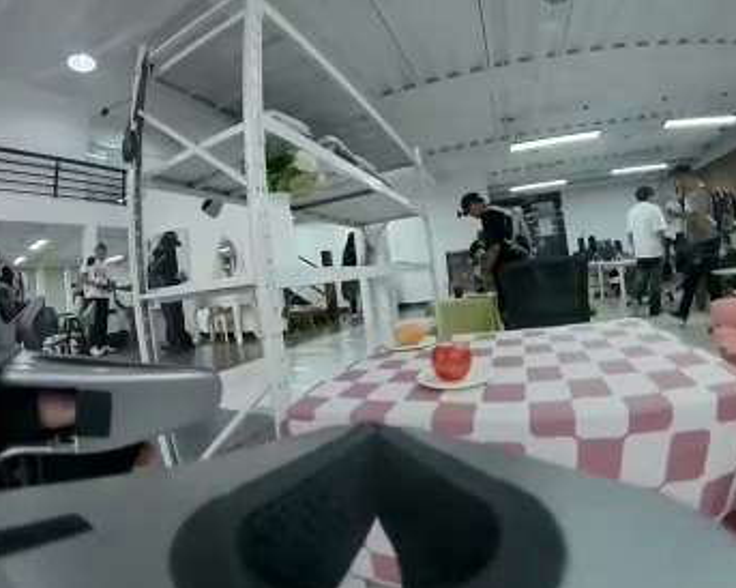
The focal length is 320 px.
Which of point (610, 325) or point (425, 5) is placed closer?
point (610, 325)

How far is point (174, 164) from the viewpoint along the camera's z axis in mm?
948

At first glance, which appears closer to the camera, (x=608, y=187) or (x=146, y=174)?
(x=146, y=174)

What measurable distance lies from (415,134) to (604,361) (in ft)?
13.552

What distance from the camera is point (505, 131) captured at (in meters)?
4.107

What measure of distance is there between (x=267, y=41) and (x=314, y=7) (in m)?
1.334

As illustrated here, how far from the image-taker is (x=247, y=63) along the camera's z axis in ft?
2.392

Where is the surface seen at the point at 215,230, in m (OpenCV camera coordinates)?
(-2.247, -0.906, 4.518)

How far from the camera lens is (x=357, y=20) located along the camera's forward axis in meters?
1.911

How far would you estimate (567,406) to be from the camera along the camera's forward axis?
41.3 centimetres

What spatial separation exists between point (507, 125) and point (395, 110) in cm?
175.3

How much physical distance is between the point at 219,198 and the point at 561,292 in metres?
1.794

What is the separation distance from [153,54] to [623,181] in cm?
622.3

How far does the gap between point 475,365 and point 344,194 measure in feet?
4.071

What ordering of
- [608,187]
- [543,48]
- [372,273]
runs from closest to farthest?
[372,273] → [543,48] → [608,187]

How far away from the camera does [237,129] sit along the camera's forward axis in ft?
2.638

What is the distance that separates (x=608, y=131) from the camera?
3.777m

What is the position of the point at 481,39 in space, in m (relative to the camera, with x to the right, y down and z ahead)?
(0.937, -2.150, 2.181)

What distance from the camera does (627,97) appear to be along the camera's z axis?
2.977 metres

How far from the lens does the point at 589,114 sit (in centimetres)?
352.0

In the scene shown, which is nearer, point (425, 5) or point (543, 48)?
point (425, 5)

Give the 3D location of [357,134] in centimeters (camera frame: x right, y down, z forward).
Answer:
(-7.4, -94.6, 179.2)

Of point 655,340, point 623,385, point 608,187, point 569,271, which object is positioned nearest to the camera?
point 623,385
